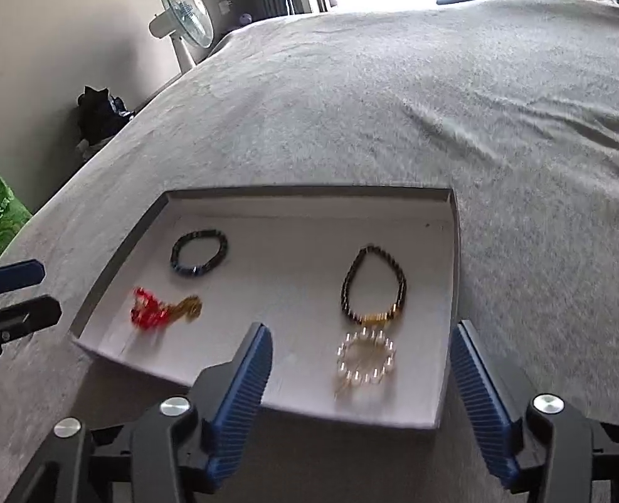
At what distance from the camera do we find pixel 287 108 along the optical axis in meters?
0.531

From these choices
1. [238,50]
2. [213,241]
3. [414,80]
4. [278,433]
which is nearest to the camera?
[278,433]

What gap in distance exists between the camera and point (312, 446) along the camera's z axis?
215 mm

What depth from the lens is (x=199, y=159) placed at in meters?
0.495

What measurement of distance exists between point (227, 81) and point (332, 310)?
583 mm

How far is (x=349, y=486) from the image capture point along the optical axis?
19.2 cm

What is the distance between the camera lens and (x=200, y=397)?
0.279ft

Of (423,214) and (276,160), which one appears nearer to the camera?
(423,214)

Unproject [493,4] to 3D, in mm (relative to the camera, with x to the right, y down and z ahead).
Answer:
(409, -574, 681)

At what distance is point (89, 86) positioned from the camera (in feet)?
4.570

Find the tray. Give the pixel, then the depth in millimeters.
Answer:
[300, 196], 343 millimeters

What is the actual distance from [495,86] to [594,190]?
0.233 metres

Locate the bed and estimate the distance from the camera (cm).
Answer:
(582,177), 29.3 cm

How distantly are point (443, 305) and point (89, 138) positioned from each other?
156.9 centimetres

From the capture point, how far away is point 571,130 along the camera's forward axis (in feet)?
1.125

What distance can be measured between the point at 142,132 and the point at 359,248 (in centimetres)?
50.2

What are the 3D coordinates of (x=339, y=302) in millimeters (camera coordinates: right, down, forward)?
(22, 38, 284)

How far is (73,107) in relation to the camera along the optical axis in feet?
4.423

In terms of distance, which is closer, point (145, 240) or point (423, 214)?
point (423, 214)
